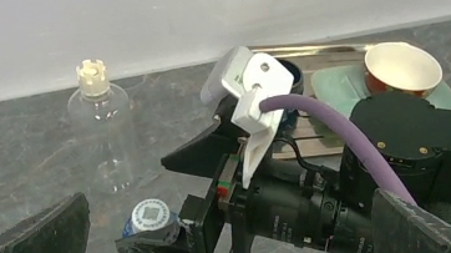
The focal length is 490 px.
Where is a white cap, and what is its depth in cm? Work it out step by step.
Location: (94, 80)
Edges: (90, 60), (96, 95)
Span in the image = sqrt((96 - 90)**2 + (95 - 60)**2) = 36 px
Real span ~ 3.8 cm
Distance = focal length * real span / span in the image = 490 * 3.8 / 36 = 51.7 cm
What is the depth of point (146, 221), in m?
0.370
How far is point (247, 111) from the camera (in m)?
0.267
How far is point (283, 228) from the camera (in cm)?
33.0
